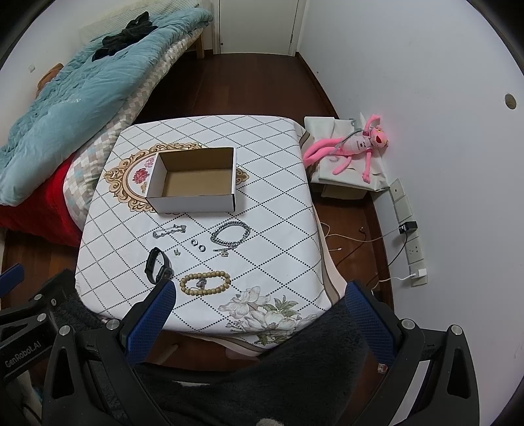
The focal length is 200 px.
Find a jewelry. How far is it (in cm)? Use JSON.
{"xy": [199, 290], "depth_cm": 35.6}
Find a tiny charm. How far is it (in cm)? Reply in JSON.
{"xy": [177, 228], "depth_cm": 40.6}
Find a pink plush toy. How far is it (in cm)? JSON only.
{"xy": [352, 145], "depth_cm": 81.9}
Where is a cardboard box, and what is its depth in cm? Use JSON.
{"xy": [190, 181], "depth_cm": 45.2}
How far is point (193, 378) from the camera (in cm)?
31.4
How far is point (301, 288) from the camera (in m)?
0.374
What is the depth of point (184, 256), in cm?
38.4
